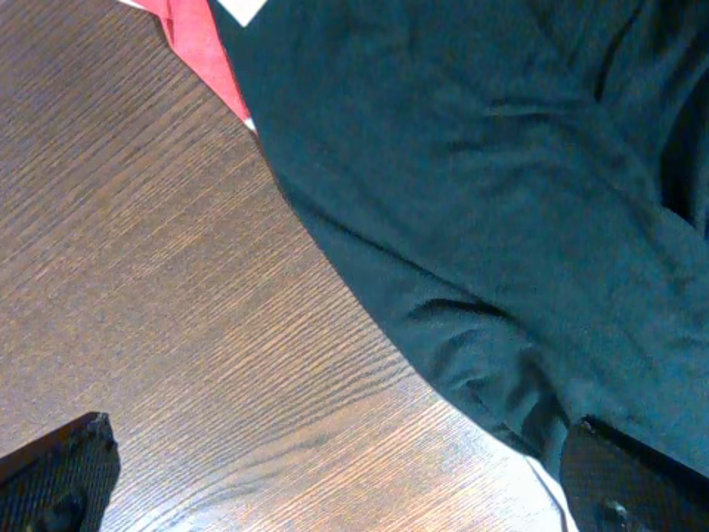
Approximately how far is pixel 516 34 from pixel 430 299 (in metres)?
0.14

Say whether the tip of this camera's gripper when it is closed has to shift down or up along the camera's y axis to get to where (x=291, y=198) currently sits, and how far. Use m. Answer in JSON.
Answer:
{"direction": "up", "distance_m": 0.069}

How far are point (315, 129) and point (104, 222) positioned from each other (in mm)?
120

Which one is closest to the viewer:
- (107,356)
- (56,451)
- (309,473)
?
(56,451)

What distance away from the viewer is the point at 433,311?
0.844ft

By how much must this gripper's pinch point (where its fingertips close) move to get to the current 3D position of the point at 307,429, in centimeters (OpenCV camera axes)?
(-2.3, 5.8, 17.7)

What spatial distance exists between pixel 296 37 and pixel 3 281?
0.20 m

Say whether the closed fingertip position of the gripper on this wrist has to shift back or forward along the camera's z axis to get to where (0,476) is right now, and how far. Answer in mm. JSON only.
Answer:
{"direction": "back", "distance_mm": 31}

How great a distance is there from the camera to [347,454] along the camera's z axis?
10.88 inches

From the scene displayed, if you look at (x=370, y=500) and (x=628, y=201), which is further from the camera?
(x=370, y=500)

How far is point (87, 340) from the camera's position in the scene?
25.5 centimetres

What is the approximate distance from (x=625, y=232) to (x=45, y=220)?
0.30 m

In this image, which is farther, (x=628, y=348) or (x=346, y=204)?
(x=628, y=348)

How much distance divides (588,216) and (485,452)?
14.5 cm

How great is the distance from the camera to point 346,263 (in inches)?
9.92

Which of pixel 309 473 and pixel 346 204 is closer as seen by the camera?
pixel 346 204

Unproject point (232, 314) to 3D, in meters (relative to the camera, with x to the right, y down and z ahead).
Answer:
(-0.066, 0.026, 0.257)

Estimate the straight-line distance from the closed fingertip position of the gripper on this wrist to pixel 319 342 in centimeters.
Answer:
16.9

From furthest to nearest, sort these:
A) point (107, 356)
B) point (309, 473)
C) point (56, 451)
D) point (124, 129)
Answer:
point (309, 473) > point (107, 356) > point (124, 129) > point (56, 451)

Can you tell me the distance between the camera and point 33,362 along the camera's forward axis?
255 millimetres

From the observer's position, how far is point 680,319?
26.7cm

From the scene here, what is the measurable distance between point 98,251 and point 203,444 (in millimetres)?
121

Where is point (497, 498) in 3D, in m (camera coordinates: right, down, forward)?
(0.085, 0.139, 0.288)

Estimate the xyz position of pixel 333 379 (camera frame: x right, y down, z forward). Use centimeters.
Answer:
(-1.2, 6.3, 26.7)

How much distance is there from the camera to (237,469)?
10.79 inches

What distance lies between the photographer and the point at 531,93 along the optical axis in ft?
0.79

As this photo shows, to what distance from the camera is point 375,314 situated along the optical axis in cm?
25.9
